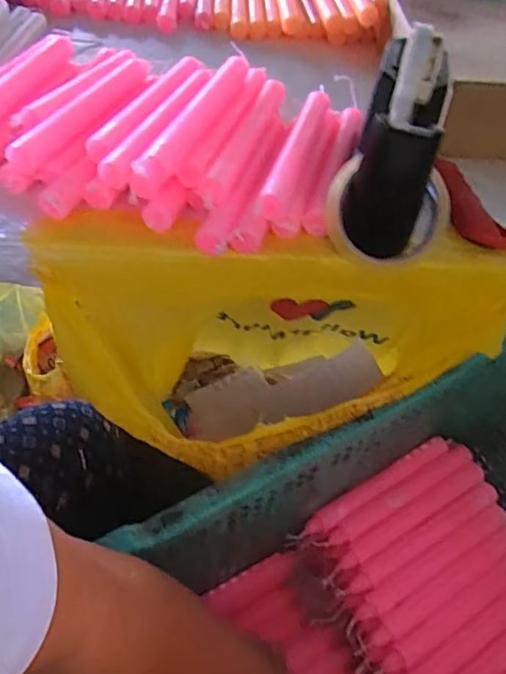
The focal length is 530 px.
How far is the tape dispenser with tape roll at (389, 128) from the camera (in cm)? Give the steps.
Edge pixels: (436, 31), (357, 253)
Physical size ≈ 17.5 cm
Apparent size = √((436 - 357)² + (253 - 31)²) = 236 px
Depth = focal length · physical size / apparent size = 530 · 17.5 / 236 = 39.3 cm
